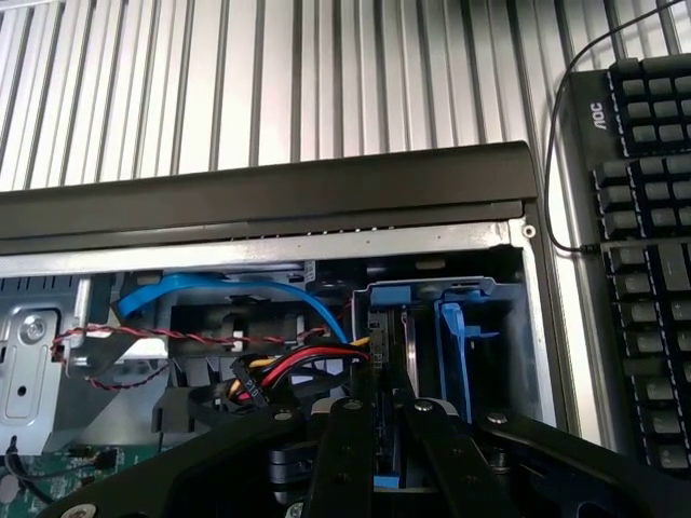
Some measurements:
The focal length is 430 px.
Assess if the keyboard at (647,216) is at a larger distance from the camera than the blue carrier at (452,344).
Yes.
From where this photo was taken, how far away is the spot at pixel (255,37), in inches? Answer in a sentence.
The camera is separated from the spot at pixel (255,37) by 17.2 inches.
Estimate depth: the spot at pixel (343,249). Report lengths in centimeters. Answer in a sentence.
Looking through the camera, the spot at pixel (343,249) is about 17.0 centimeters away.
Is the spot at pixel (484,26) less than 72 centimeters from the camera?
Yes.
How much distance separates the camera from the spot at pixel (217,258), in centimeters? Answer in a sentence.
Seen from the camera, the spot at pixel (217,258) lies at a depth of 17.9 centimeters.
